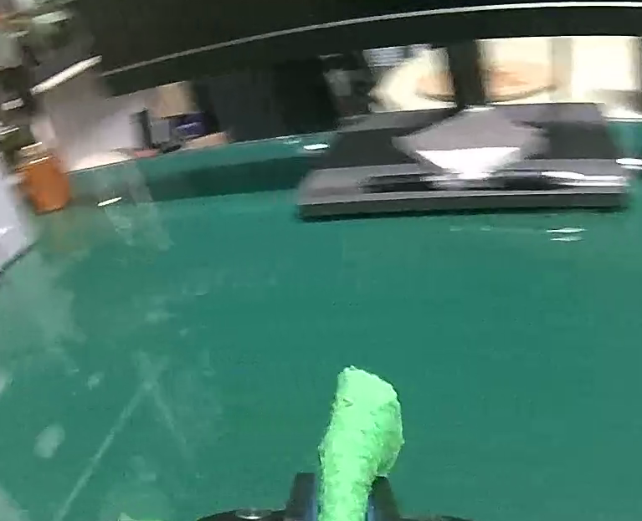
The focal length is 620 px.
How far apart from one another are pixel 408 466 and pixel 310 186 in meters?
0.251

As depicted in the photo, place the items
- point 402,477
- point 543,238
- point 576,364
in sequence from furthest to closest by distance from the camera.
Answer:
point 543,238 → point 576,364 → point 402,477

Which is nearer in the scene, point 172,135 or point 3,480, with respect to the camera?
point 3,480

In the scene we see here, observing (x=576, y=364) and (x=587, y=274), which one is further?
(x=587, y=274)

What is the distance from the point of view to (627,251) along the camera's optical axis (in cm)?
31.3

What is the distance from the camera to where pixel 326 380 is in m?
0.279

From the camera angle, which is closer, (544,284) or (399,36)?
(544,284)

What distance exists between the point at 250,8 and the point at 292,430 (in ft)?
0.910

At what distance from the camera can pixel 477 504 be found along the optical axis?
20.1 centimetres

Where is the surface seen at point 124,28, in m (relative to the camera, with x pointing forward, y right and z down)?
(0.423, -0.144, -0.174)

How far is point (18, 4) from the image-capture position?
0.574 meters

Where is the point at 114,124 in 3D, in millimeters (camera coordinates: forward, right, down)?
(1809, -627, -428)

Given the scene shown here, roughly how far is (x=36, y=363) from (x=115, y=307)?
0.063 m

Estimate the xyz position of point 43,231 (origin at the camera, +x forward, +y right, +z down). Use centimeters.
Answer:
(53.8, -25.6, -3.3)

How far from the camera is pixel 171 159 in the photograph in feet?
2.011

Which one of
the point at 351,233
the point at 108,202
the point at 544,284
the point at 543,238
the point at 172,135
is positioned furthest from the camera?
the point at 172,135

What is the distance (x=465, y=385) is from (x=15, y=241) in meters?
0.415

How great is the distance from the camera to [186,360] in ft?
1.036

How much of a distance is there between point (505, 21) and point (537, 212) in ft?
0.392

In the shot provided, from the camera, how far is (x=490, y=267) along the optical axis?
327 mm

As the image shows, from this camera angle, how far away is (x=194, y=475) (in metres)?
0.244

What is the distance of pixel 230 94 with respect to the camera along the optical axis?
75.07 inches

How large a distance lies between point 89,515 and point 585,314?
0.243 metres
